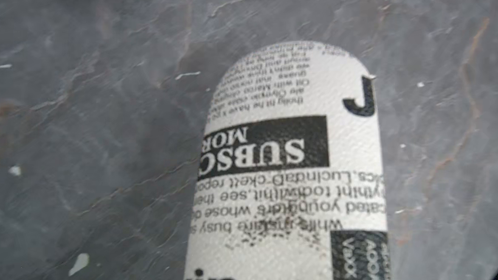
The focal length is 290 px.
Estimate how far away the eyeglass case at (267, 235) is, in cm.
8.6
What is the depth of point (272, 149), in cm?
8.6
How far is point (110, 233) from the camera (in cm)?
15.3
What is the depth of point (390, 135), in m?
0.226
